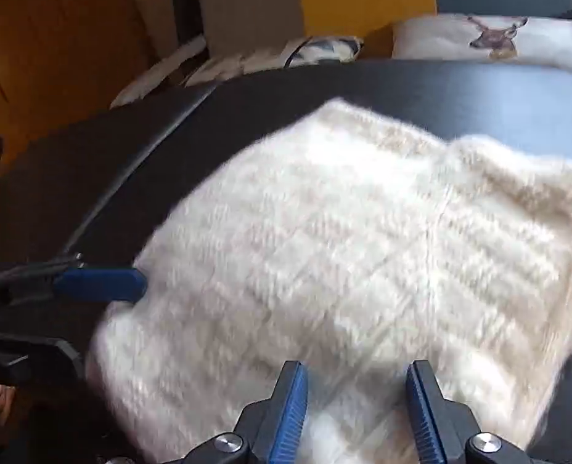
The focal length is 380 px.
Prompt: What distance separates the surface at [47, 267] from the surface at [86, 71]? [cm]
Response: Estimated: 147.7 centimeters.

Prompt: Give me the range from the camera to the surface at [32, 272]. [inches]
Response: Depth: 6.8 inches.

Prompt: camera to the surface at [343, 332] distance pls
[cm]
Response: Roughly 12.6 centimeters from the viewpoint.

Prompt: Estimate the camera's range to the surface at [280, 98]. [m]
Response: It's 0.517 meters away.

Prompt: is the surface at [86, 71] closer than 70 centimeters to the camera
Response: no

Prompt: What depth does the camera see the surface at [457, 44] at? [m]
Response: It's roughly 0.704 meters from the lens.

